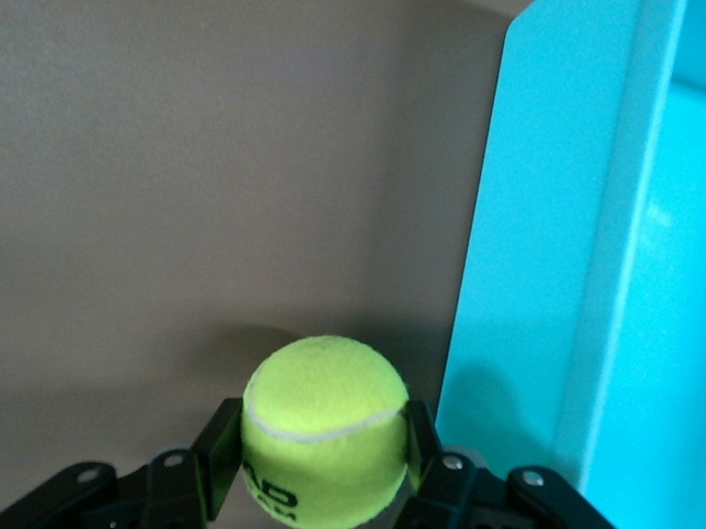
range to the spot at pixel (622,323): 25.3 cm
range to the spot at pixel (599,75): 14.2 cm
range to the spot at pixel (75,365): 17.2 cm
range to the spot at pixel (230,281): 18.6 cm
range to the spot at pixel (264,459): 13.1 cm
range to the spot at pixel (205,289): 18.3 cm
